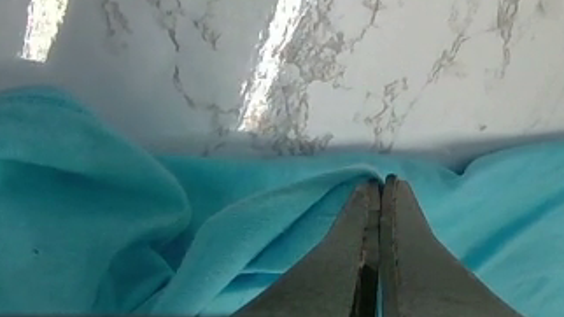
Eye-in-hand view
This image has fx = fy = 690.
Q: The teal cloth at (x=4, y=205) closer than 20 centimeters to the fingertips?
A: Yes.
